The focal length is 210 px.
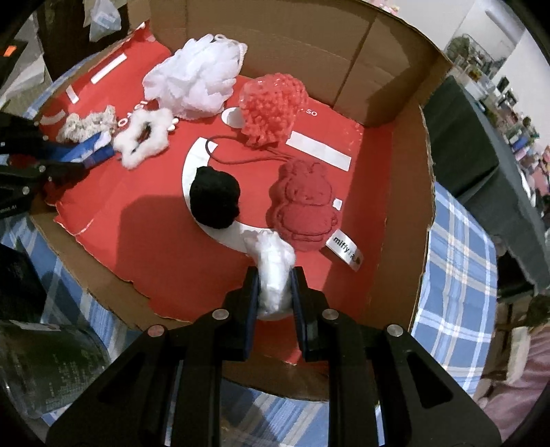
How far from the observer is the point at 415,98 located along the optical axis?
0.15 metres

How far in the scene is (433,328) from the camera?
14.4 centimetres

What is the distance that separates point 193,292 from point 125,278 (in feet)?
0.16

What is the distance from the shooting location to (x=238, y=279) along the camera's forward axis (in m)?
0.14

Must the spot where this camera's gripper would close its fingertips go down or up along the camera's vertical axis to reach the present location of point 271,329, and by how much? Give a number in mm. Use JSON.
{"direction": "down", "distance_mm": 35}

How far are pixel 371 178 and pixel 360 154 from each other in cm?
3.8

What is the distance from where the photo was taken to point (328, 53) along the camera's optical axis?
160 mm

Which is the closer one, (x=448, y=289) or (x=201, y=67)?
(x=201, y=67)

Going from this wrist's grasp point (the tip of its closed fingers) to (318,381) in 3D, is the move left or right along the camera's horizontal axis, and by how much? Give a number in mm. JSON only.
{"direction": "right", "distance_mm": 26}

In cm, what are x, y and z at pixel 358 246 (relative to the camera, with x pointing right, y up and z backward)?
(6.3, -2.0, -14.8)

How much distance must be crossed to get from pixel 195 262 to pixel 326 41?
0.753 feet

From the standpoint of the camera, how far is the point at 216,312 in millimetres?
78

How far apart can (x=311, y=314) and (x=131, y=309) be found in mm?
96

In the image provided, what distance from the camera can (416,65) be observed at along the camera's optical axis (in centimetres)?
12.5

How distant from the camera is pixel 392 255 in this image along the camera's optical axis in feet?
0.37

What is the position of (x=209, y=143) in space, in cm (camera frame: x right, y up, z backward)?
(-5.5, 6.6, -17.2)

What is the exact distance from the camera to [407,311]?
0.08 m

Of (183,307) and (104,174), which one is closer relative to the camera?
(183,307)

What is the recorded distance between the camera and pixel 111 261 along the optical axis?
0.12m

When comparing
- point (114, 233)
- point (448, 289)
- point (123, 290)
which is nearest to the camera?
point (123, 290)

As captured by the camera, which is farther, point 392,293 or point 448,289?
point 448,289

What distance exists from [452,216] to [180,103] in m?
0.33

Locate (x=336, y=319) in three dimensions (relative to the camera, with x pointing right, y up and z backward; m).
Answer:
(0.024, -0.039, -0.073)

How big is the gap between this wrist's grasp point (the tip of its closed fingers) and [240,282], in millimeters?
24

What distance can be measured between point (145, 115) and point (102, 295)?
0.15 m

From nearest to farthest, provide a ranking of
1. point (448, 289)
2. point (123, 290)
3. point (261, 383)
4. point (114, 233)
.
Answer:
point (261, 383) < point (123, 290) < point (114, 233) < point (448, 289)

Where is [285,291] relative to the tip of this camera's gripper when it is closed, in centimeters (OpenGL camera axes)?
(0.5, -0.1, 2.2)
